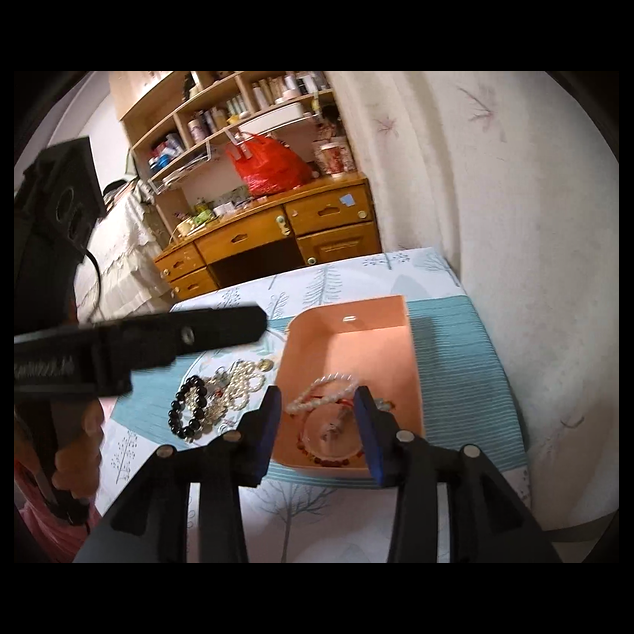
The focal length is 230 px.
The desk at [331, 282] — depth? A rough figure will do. Around 38 centimetres
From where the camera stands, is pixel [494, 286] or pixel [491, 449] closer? Pixel [491, 449]
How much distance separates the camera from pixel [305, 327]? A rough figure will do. Around 27 centimetres
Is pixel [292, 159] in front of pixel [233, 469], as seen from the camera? No
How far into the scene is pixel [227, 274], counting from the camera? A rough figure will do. Around 117 centimetres
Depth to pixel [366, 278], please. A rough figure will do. Around 36 centimetres
